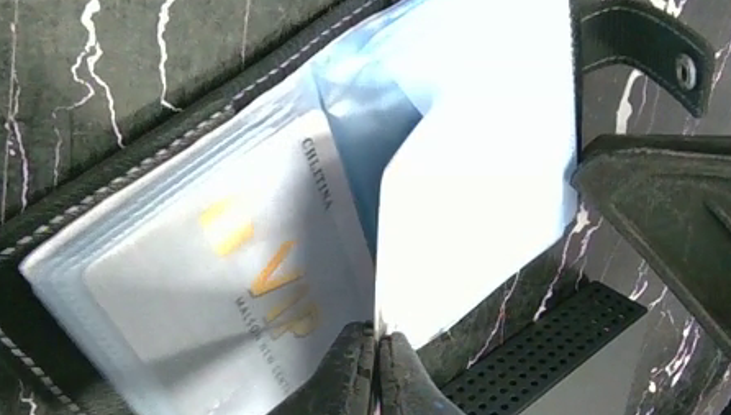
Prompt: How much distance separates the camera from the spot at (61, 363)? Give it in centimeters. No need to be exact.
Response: 13

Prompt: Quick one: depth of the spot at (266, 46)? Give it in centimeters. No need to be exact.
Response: 14

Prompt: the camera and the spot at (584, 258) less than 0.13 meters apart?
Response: no

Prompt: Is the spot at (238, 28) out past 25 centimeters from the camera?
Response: no

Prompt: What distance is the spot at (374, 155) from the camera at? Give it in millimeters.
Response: 161

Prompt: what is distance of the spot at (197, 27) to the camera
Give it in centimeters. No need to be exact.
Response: 13

